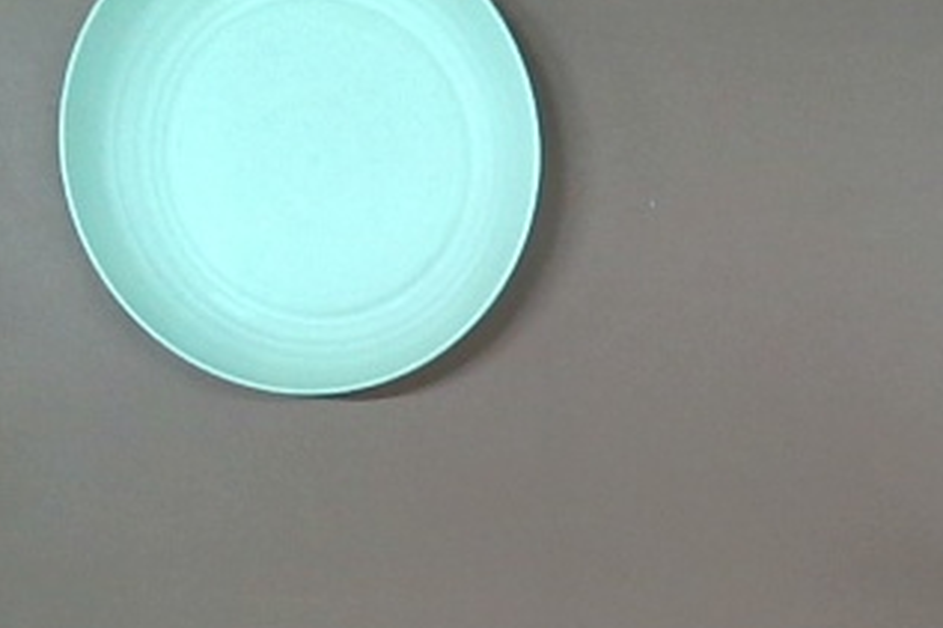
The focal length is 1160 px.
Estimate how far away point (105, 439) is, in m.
0.58
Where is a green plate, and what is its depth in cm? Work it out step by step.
Position in the image: (301, 153)
Opposite edges: (60, 145), (539, 145)
Apparent size = 539 - 60 = 479 px
Actual size ≈ 22.6 cm
Depth = focal length * actual size / apparent size = 1160 * 22.6 / 479 = 54.7 cm
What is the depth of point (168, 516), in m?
0.59
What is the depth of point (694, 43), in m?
0.55
